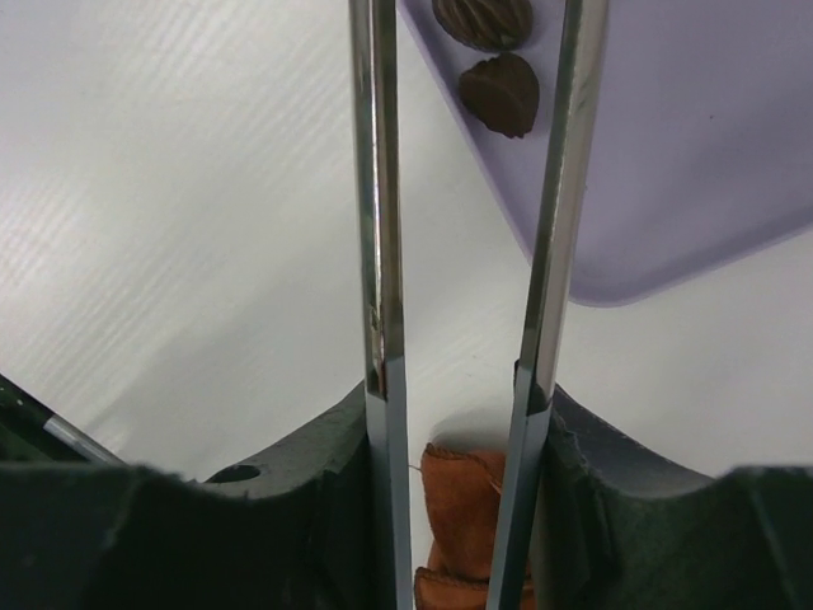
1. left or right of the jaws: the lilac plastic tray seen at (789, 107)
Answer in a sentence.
The answer is right.
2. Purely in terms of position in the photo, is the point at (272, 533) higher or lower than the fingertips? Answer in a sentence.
In the photo, the point at (272, 533) appears lower than the fingertips.
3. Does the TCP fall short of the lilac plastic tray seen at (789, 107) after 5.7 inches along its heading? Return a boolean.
false
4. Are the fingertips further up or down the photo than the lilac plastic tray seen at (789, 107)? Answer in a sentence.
The fingertips are further down in the photo.
